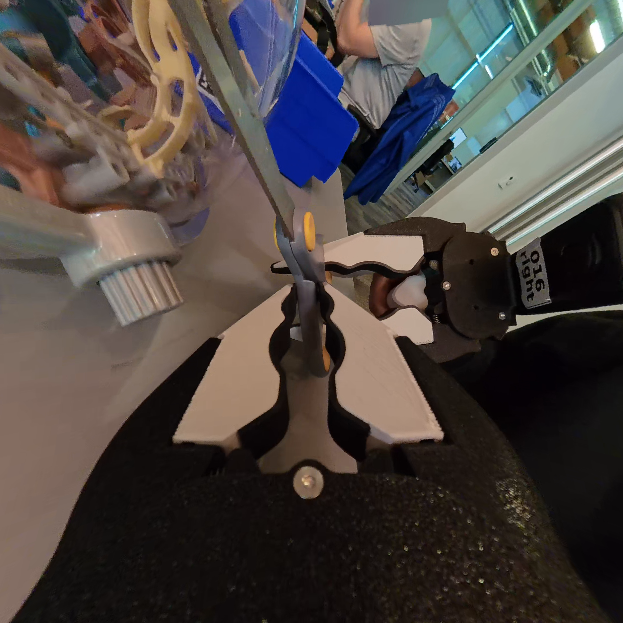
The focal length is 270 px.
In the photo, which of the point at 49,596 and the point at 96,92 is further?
the point at 96,92

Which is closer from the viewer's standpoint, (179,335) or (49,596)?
(49,596)

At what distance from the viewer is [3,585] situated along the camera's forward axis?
3.14 inches

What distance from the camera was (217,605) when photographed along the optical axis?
3.8 cm

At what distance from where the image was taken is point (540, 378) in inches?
11.22

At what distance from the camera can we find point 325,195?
40.8 centimetres

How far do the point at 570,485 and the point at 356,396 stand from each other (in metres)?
0.256

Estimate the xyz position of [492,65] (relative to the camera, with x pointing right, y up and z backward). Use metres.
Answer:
(3.116, 4.257, -4.647)

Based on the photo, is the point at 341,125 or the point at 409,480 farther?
the point at 341,125

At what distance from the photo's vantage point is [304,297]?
135mm

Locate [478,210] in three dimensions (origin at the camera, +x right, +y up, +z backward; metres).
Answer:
(1.710, 1.033, -2.749)

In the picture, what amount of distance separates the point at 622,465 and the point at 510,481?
0.248 m

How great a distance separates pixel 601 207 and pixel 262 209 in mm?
246

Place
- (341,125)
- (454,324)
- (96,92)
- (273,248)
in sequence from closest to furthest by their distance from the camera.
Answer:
1. (96,92)
2. (454,324)
3. (273,248)
4. (341,125)

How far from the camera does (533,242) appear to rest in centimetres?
15.9

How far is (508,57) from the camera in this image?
4406 mm

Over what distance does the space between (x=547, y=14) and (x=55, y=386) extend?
589.2 cm

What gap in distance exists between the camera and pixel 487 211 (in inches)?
108.14

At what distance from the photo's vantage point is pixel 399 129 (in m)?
1.548

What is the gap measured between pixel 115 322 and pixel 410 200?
214.02 inches

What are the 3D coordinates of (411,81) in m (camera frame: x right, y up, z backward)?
(1.031, 2.375, -2.767)

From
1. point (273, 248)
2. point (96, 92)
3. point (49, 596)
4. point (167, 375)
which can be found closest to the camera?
point (49, 596)

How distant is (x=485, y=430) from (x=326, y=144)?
33.1 centimetres
